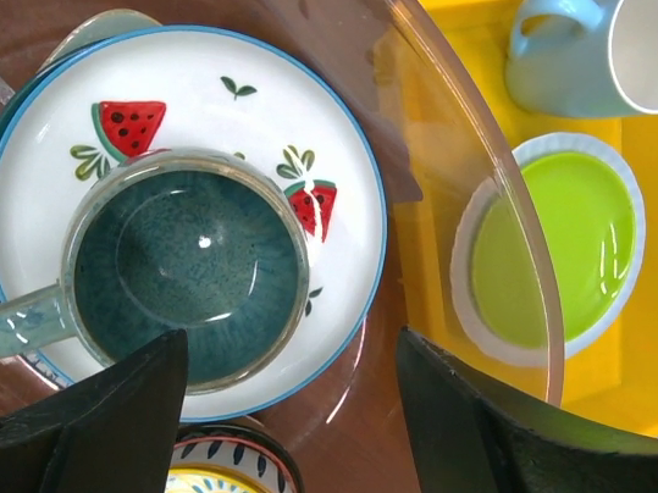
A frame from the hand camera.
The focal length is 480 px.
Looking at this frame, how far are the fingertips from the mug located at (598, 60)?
The gap is 25.8cm.

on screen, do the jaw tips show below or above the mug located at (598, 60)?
The jaw tips appear below the mug located at (598, 60) in the picture.

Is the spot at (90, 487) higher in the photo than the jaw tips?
No.

